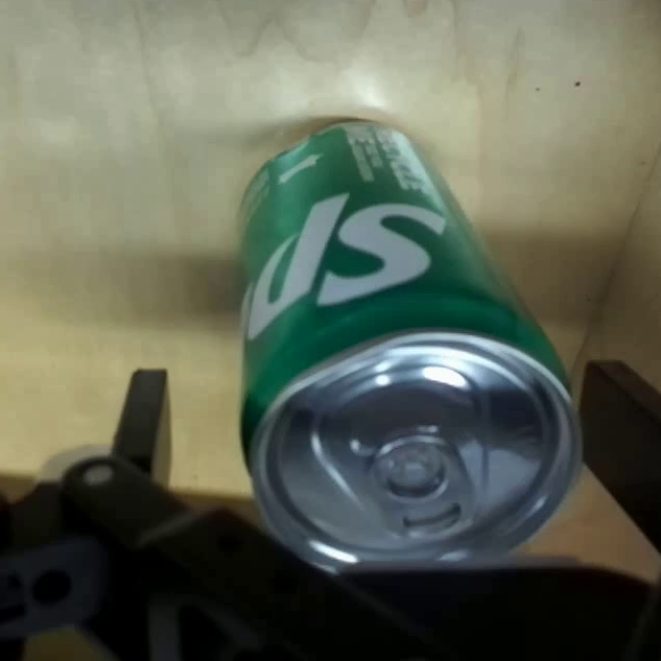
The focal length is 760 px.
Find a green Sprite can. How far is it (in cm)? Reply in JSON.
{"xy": [412, 445], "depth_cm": 12.3}
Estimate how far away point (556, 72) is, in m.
0.194
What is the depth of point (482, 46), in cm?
19.1
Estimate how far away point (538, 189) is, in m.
0.210
